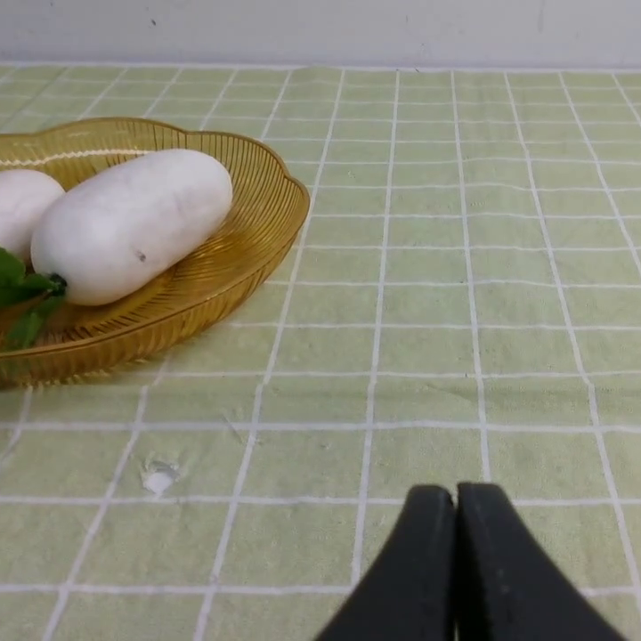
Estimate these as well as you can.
**Question:** Would a finger opening of 4 centimetres be too small for the radish near (125,225)? Answer yes or no.
**Answer:** yes

**Question:** camera frame: the location of the amber plate near (105,139) relative to the radish near (125,225), as left/right, up/down, forward/back distances? Give it in cm.
**Answer:** left by 5.2, then up by 6.8, then forward by 10.8

